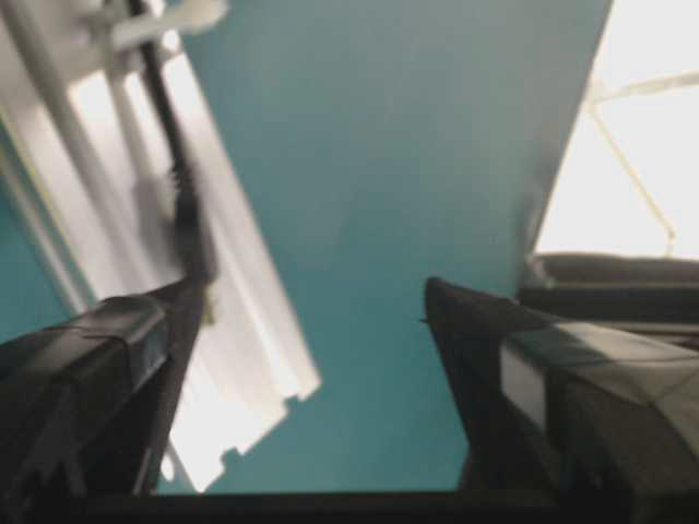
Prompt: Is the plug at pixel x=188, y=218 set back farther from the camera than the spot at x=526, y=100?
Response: no

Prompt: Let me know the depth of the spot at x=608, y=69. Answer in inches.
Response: It's about 18.9 inches away.

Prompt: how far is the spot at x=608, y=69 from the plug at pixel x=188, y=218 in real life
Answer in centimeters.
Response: Around 37.4 centimeters.

